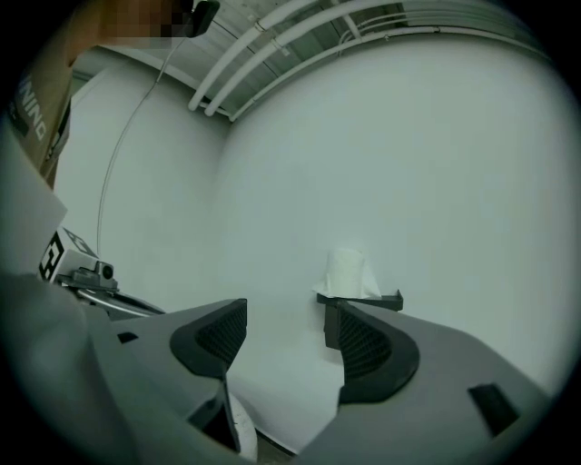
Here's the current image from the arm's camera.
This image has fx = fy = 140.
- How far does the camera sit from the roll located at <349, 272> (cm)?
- about 27.3 cm
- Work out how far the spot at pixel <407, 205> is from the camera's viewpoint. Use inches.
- about 11.0 in
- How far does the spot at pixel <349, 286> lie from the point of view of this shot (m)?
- about 0.259 m
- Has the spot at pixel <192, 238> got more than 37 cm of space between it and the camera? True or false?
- true
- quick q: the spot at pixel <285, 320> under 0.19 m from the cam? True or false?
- false
